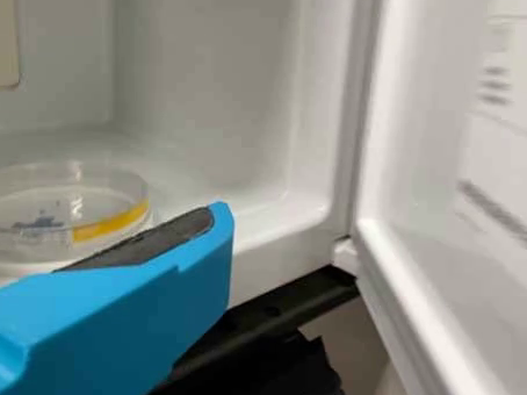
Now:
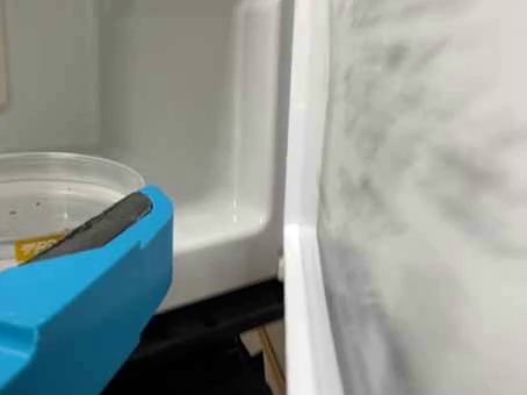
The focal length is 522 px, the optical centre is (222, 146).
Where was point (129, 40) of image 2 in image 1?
[153, 16]
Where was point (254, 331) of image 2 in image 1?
[314, 320]
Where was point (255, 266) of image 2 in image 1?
[317, 256]
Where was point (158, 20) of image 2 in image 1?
out of view
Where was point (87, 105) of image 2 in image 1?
[100, 82]
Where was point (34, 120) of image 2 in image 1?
[46, 98]
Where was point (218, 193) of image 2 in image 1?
[268, 180]
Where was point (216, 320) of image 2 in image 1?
[281, 311]
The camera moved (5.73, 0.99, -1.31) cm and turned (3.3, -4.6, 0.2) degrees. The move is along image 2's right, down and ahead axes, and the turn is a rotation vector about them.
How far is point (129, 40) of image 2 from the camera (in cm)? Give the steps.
Match in image 1: (153, 16)
Lens distortion: small
Without the rotation = (153, 16) rotated by (-3.3, 4.6, -0.2) degrees = (195, 49)
Shift in x = 195 − 129 = 66 px
Pixels from centre = 195 − 222 = -27 px
Depth = (focal length × move right − pixels from centre × move ahead) / shift = (522 × 5.73 − (-27) × (-1.31)) / 66 = (2991.06 − 35.37) / 66 = 2955.69 / 66 = 44.8 cm
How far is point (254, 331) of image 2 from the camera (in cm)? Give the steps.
Match in image 1: (314, 320)
Lens distortion: small
Without the rotation = (314, 320) rotated by (-3.3, 4.6, -0.2) degrees = (361, 357)
Shift in x = 361 − 254 = 107 px
Pixels from centre = 361 − 222 = 139 px
Depth = (focal length × move right − pixels from centre × move ahead) / shift = (522 × 5.73 − 139 × (-1.31)) / 107 = (2991.06 − (-182.09)) / 107 = 3173.15 / 107 = 29.7 cm
